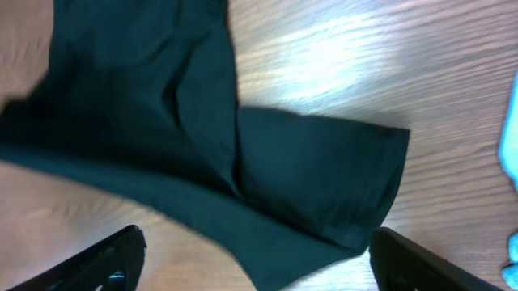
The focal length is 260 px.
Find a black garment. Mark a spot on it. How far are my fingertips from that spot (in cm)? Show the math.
Where the fingertips would meet: pixel (256, 240), depth ≈ 9.5 cm
Black garment: pixel (276, 179), depth ≈ 33.9 cm
Ahead = object depth − fingertip depth = 33.9 − 9.5 = 24.4 cm
Right of the fingertips ≈ 2.5 cm
Down from the fingertips ≈ 1.0 cm
Total distance = √(ahead² + right² + down²) = √(24.4² + 2.5² + 1.0²) = 24.5 cm
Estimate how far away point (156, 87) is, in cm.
36.1
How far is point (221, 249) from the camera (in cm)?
39.3
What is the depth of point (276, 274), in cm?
36.4
